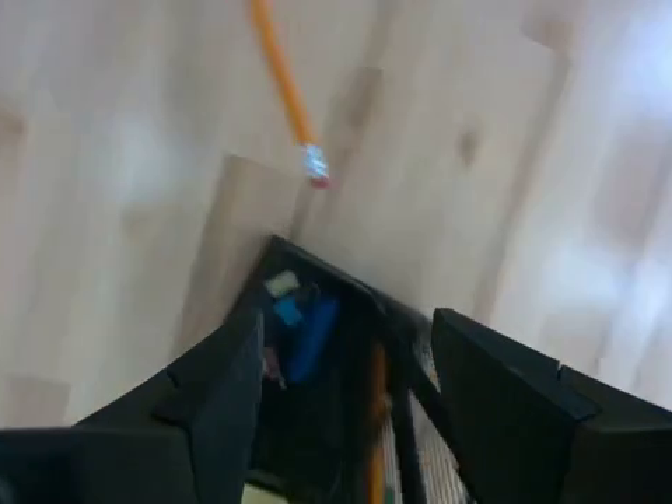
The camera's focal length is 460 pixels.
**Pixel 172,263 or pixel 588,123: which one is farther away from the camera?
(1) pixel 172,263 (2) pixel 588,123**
2

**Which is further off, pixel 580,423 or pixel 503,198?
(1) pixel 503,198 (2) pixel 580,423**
1

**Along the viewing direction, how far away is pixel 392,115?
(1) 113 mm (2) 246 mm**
2

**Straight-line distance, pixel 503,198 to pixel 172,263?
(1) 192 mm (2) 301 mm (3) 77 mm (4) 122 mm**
1

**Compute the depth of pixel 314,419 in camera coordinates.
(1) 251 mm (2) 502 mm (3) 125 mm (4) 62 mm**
1

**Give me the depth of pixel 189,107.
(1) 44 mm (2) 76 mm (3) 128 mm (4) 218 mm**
4

